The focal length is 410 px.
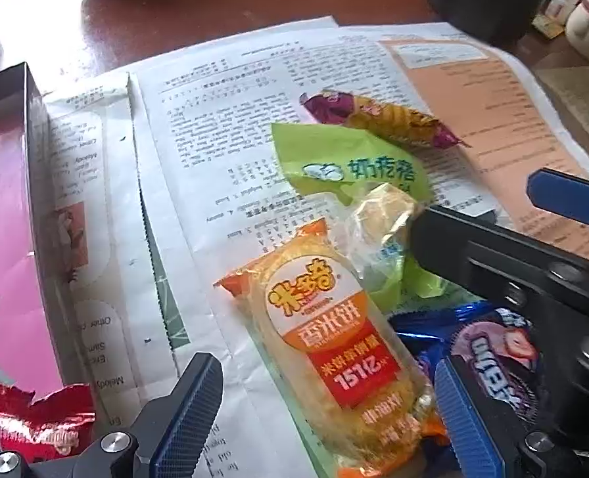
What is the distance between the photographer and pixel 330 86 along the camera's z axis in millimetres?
226

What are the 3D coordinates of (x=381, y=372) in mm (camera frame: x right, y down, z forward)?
(29, 46, 132)

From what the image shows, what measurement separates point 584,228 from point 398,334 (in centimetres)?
15.2

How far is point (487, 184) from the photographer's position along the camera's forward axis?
20.4 centimetres

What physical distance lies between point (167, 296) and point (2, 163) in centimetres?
12.3

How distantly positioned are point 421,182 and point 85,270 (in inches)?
6.41

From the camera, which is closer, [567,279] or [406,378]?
[567,279]

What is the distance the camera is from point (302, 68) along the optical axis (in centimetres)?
23.1

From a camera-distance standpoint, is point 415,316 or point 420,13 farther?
point 420,13

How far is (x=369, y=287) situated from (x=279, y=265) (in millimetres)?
34

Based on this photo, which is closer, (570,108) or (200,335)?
(200,335)

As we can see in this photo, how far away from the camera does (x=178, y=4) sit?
269 mm

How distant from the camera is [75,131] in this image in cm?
20.0

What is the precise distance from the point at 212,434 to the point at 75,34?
0.947ft

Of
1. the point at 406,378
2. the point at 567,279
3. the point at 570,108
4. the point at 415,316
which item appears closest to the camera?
the point at 567,279

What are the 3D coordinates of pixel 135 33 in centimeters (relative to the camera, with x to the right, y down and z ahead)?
(-11.6, -14.6, 24.8)

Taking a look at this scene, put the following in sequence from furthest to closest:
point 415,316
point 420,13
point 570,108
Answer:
point 420,13, point 570,108, point 415,316

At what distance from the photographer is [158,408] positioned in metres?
0.088

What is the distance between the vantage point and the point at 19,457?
0.212ft

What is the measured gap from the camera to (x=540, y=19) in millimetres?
317

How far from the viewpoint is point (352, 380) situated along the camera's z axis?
0.130 m

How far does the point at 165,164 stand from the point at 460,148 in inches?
6.39

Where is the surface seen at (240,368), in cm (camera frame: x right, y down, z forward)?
(-2.2, 5.0, 15.2)
